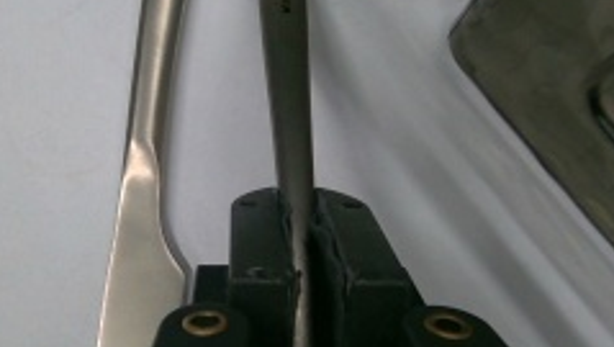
How far apart are the surface at 211,132 and the surface at 427,332 in real space, point to point? Answer: 99 mm.
How far apart are the surface at 543,219 and the surface at 263,106 in real space, point to point? Answer: 80 mm.
How far apart are the surface at 294,14 and the surface at 289,109 in real space, point to point? Answer: 33 mm.
Is the surface at 427,332 or is the surface at 294,14 the farther one from the camera? Answer: The surface at 294,14.
Which is nearer to the camera, would you say: the surface at 289,109 or the surface at 543,219? Answer: The surface at 289,109.
Report the depth value at the surface at 263,106. Answer: 157 mm.
